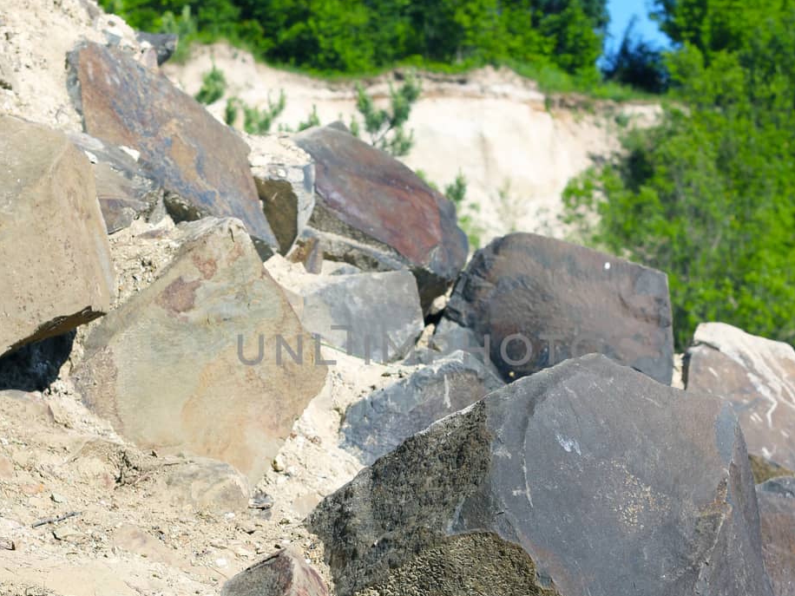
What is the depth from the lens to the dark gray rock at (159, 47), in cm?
710.5
